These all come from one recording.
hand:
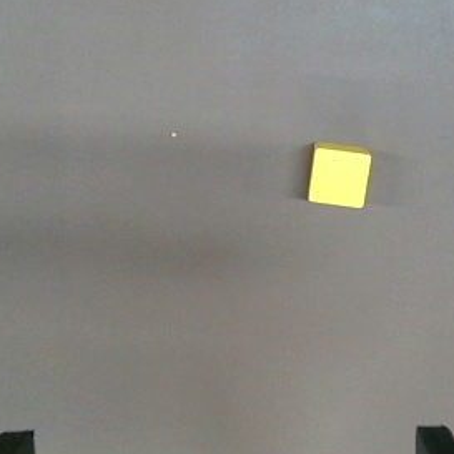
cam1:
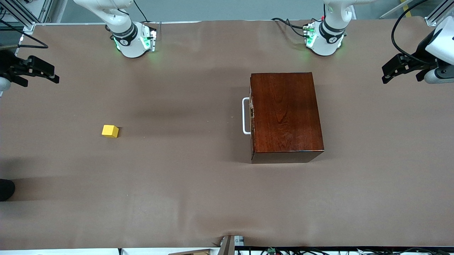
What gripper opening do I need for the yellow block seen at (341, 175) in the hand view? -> 54 mm
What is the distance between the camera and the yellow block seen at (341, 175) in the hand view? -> 573 mm
